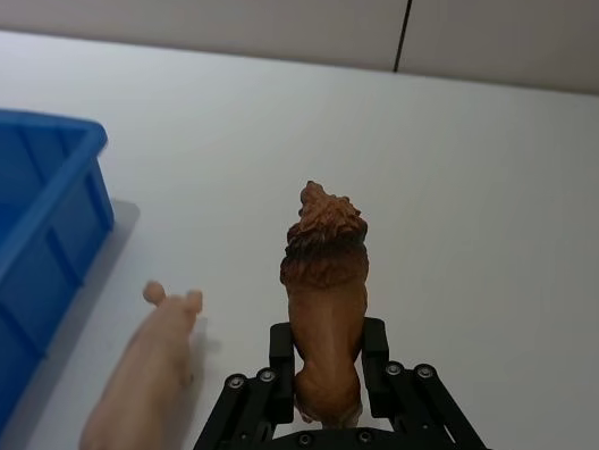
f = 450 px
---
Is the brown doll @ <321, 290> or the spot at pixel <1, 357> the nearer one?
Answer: In the depth comparison of the brown doll @ <321, 290> and the spot at pixel <1, 357>, the closer one is the brown doll @ <321, 290>.
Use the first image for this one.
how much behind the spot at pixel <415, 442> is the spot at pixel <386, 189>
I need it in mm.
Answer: Measured from the camera, the spot at pixel <386, 189> sits behind the spot at pixel <415, 442> by 248 millimeters.
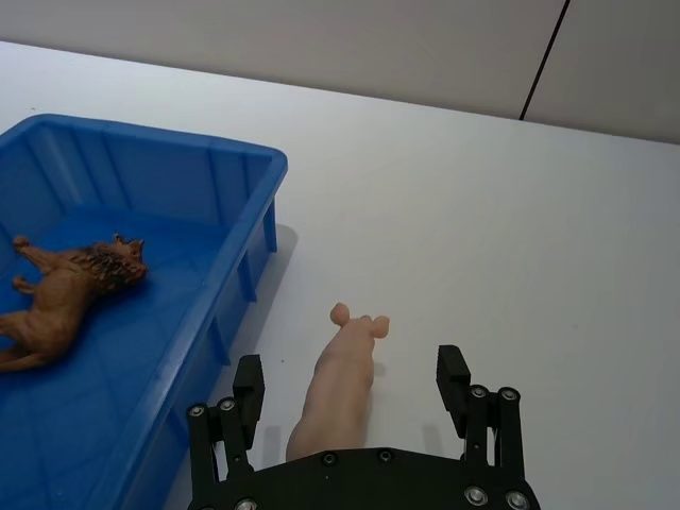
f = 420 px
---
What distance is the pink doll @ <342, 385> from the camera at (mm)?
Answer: The camera is separated from the pink doll @ <342, 385> by 187 millimeters.
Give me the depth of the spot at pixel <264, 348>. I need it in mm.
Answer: From the look of it, the spot at pixel <264, 348> is 252 millimeters from the camera.
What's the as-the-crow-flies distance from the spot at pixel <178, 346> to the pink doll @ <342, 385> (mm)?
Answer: The spot at pixel <178, 346> and the pink doll @ <342, 385> sit about 72 millimeters from each other.
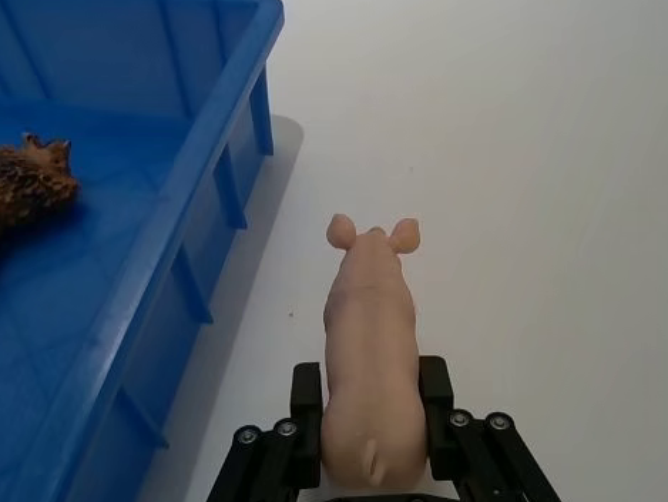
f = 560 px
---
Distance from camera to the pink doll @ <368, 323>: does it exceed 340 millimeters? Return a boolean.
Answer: false
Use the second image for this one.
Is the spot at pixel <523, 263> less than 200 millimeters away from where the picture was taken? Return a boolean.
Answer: false
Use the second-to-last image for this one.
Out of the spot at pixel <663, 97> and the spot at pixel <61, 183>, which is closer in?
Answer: Of the spot at pixel <663, 97> and the spot at pixel <61, 183>, the shallower in depth is the spot at pixel <61, 183>.
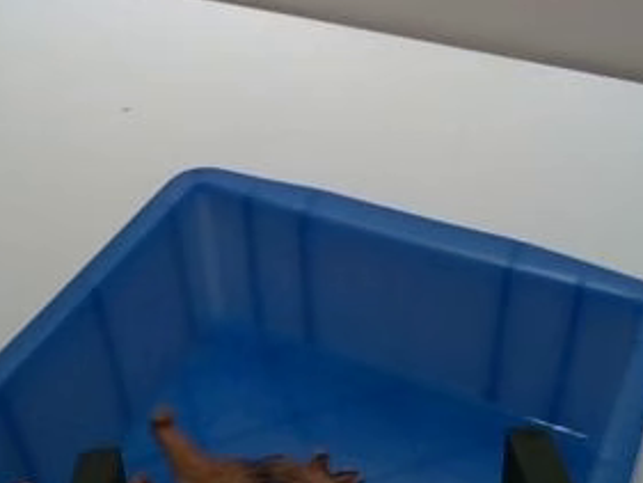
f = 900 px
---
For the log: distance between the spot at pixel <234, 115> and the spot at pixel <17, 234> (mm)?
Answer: The vector from the spot at pixel <234, 115> to the spot at pixel <17, 234> has a length of 137 millimeters.
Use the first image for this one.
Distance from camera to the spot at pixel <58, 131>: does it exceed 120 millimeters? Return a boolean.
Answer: true
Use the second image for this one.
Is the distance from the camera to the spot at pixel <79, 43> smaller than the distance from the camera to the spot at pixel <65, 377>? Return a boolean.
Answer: false
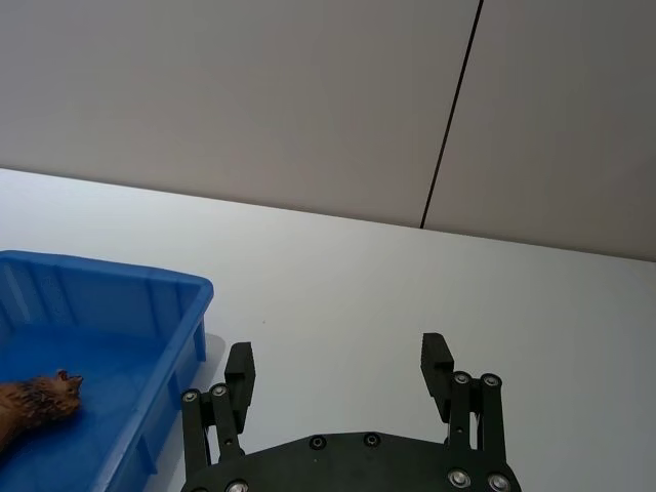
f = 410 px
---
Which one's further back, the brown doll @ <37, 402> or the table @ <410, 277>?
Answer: Of the brown doll @ <37, 402> and the table @ <410, 277>, the more remote from the camera is the table.
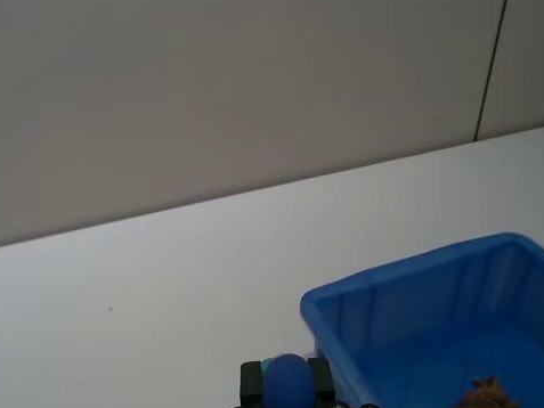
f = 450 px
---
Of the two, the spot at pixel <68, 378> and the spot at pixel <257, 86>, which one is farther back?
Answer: Between the spot at pixel <257, 86> and the spot at pixel <68, 378>, the one that lies farther from the camera is the spot at pixel <257, 86>.
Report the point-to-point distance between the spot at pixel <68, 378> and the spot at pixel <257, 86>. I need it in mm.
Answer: Going straight from the spot at pixel <68, 378> to the spot at pixel <257, 86> covers 326 millimeters.
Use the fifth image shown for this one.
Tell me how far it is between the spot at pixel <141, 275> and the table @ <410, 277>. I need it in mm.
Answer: The vector from the spot at pixel <141, 275> to the table @ <410, 277> has a length of 287 millimeters.
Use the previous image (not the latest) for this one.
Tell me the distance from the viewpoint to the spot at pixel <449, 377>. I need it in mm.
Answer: Along the camera's viewing axis, the spot at pixel <449, 377> is 152 millimeters out.
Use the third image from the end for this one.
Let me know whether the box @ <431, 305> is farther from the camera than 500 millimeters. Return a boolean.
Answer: false
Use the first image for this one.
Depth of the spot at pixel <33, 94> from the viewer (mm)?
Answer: Along the camera's viewing axis, the spot at pixel <33, 94> is 419 millimeters out.
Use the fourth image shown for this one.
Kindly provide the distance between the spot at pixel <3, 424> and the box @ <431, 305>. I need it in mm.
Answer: Straight-line distance, the spot at pixel <3, 424> to the box @ <431, 305>: 146 millimeters.
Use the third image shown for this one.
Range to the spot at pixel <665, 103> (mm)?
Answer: The distance between the lens and the spot at pixel <665, 103> is 306 millimeters.
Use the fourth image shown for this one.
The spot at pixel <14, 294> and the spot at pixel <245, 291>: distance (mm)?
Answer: The 3D distance between the spot at pixel <14, 294> and the spot at pixel <245, 291> comes to 120 millimeters.
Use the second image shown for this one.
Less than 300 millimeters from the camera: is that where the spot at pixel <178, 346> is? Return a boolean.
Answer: true
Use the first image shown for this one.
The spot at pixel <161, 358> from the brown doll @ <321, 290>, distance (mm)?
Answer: Measured in 3D, the distance from the spot at pixel <161, 358> to the brown doll @ <321, 290> is 87 millimeters.
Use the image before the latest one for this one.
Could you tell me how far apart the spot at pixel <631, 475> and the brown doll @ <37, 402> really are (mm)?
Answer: The straight-line distance between the spot at pixel <631, 475> and the brown doll @ <37, 402> is 421 millimeters.
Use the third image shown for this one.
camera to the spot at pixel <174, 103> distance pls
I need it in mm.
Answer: The spot at pixel <174, 103> has a depth from the camera of 275 millimeters.
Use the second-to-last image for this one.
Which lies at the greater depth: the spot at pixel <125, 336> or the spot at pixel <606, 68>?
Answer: Depth comparison of the spot at pixel <125, 336> and the spot at pixel <606, 68>: the farther is the spot at pixel <606, 68>.
